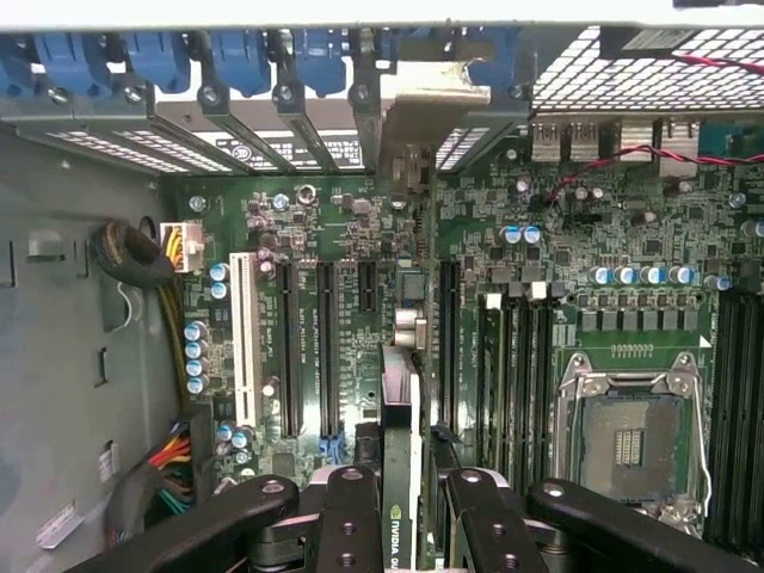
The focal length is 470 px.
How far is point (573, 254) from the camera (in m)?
0.24
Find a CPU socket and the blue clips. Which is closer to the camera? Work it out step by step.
CPU socket: at (627, 442), depth: about 24.6 cm
Blue clips: at (238, 59), depth: about 11.1 cm
Comparison: 11.1 < 24.6
Answer: blue clips
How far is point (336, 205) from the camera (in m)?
0.24
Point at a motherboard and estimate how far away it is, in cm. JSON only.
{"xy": [359, 227], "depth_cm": 23.7}
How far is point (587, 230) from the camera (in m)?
0.23
